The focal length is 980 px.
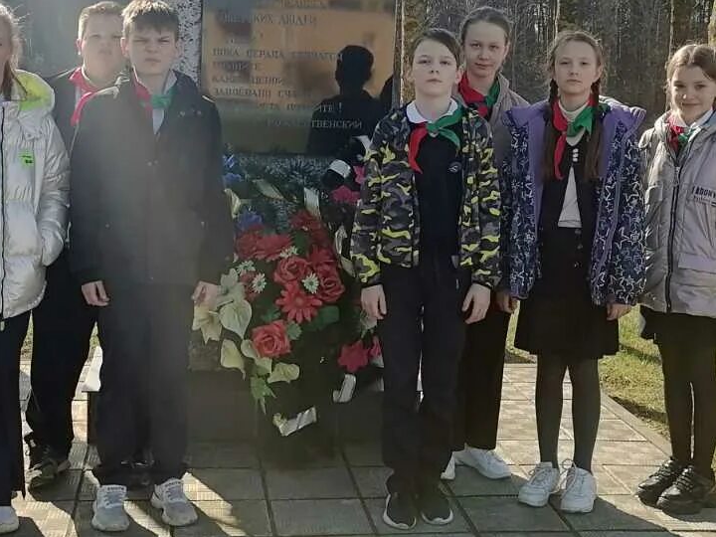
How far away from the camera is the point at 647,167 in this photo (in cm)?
406

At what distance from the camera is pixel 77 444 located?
4570 millimetres

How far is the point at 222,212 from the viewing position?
3708 millimetres

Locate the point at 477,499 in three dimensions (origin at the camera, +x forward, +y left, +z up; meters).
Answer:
(4.18, -0.48, -0.93)

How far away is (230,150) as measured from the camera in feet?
15.6

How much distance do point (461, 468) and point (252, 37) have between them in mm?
2217

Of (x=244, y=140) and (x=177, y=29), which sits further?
(x=244, y=140)

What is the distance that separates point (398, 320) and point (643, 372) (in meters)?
3.60

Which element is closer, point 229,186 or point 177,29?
point 177,29

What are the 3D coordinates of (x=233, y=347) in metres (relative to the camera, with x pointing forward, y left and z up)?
(4.26, 0.54, -0.33)

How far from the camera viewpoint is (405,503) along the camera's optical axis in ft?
12.8

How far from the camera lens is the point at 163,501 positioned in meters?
3.82

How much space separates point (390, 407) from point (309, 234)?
0.89 metres

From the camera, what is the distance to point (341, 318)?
430 centimetres

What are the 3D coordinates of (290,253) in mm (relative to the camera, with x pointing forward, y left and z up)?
(4205, 288, 70)

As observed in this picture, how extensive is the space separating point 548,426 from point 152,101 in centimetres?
205

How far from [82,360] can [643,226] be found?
7.57 feet

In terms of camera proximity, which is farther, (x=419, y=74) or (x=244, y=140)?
(x=244, y=140)

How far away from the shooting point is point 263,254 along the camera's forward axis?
4212 millimetres

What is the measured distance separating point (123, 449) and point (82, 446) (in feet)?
2.73

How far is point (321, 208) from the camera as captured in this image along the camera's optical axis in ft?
14.4
